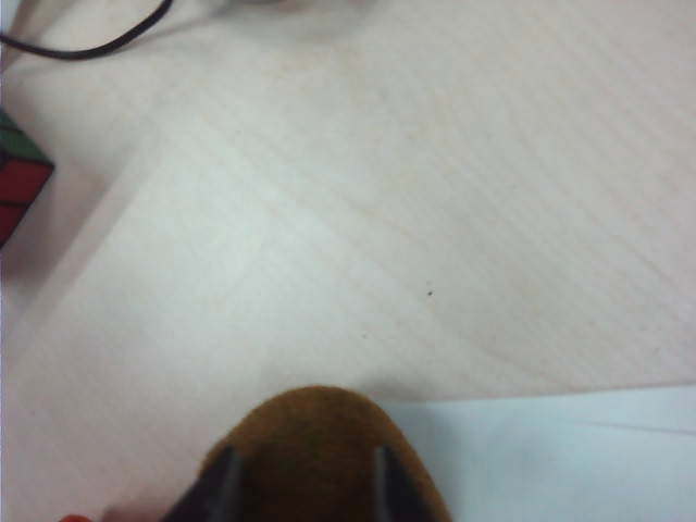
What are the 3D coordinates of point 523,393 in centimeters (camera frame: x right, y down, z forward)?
(4.4, 3.5, 13.0)

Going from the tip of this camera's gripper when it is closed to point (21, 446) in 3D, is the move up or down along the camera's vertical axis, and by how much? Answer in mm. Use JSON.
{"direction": "down", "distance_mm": 33}

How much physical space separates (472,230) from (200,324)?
0.300 feet

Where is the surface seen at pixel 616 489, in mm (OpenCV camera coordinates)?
(65, 57, 123)

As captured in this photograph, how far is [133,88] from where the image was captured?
170 millimetres

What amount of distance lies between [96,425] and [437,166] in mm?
146

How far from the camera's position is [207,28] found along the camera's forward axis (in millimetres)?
161

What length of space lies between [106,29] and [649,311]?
0.19m

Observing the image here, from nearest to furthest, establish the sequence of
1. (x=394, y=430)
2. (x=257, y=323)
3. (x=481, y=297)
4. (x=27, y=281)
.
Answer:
(x=394, y=430), (x=481, y=297), (x=257, y=323), (x=27, y=281)

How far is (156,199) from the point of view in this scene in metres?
0.17

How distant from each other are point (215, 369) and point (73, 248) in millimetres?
71

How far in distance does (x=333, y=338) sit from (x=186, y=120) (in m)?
0.09

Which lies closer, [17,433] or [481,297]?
[481,297]

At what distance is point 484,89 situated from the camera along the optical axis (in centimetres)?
13.4

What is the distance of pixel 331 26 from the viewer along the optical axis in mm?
148

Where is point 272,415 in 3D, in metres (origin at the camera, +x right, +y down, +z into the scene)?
(-0.017, 0.033, 0.104)

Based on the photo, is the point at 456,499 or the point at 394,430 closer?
the point at 394,430

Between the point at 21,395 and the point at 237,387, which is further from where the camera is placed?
the point at 21,395

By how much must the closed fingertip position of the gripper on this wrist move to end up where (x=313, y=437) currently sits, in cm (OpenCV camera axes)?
(0.1, -0.1, 0.5)

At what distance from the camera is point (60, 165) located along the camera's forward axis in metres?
0.18

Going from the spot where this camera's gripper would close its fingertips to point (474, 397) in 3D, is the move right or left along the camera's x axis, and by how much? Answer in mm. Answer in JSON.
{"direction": "right", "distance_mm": 41}

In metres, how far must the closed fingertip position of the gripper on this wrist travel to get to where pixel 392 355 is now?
0.05

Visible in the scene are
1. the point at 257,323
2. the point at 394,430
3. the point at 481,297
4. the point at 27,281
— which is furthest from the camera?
the point at 27,281

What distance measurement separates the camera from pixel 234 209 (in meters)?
0.16

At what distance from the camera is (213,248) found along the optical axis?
16.0cm

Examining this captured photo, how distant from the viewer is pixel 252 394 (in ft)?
0.51
